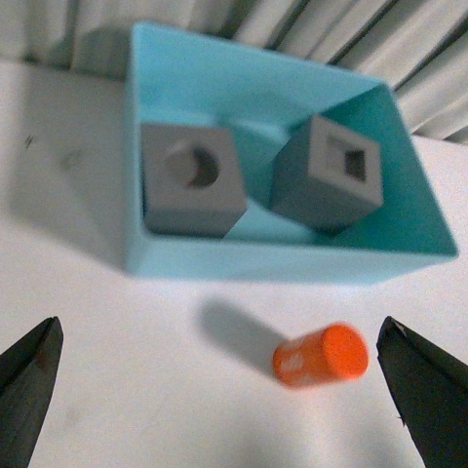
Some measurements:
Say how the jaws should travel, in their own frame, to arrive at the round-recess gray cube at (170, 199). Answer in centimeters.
left 1 centimeter, down 6 centimeters, forward 22 centimeters
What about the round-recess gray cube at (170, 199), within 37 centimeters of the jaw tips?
yes
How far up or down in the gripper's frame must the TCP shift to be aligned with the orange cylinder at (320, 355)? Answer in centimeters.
down 17 centimeters
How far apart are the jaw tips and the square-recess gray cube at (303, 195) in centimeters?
about 34 centimeters
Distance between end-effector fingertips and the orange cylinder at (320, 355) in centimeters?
about 24 centimeters
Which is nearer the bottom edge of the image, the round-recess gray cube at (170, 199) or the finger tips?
the finger tips
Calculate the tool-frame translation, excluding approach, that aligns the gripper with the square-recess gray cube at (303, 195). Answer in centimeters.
right 13 centimeters, down 10 centimeters
